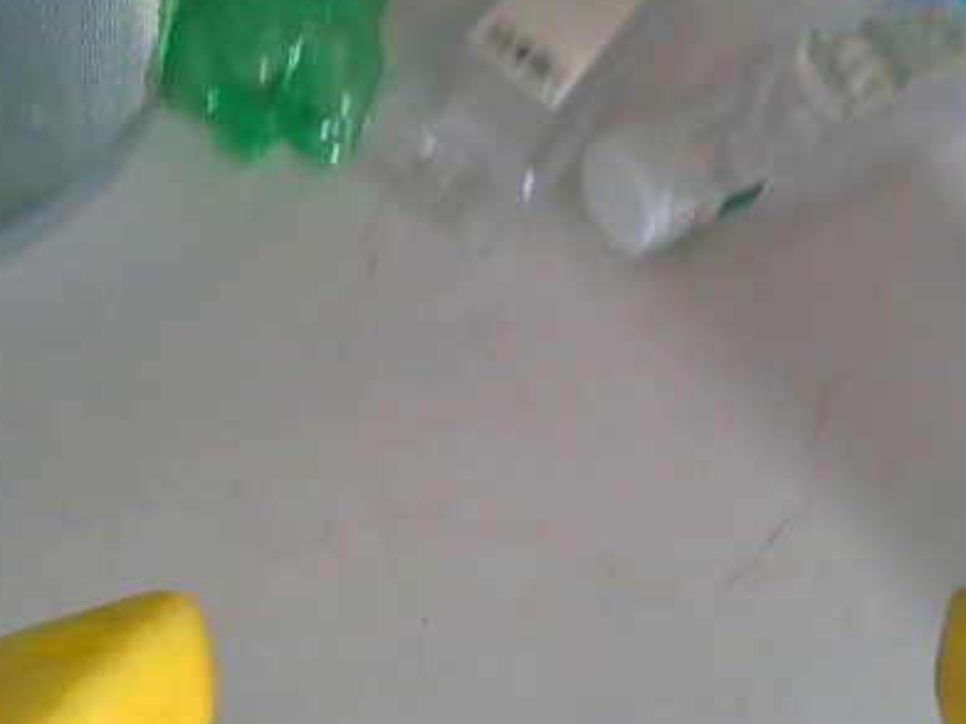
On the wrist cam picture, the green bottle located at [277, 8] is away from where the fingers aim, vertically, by 0.9 inches up.
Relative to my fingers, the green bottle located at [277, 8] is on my left.
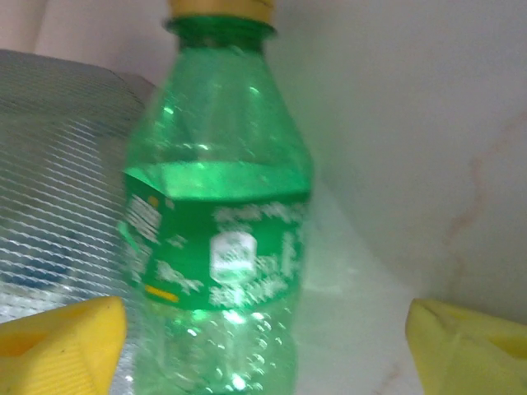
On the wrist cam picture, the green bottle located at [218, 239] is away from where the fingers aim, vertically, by 1.1 inches up.
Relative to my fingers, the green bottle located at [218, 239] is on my left.
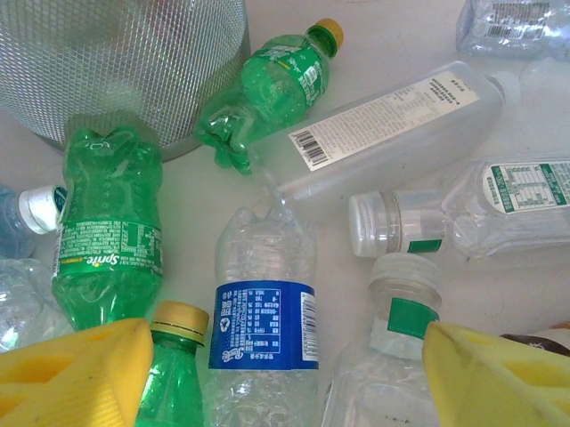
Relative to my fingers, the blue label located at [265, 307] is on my left.
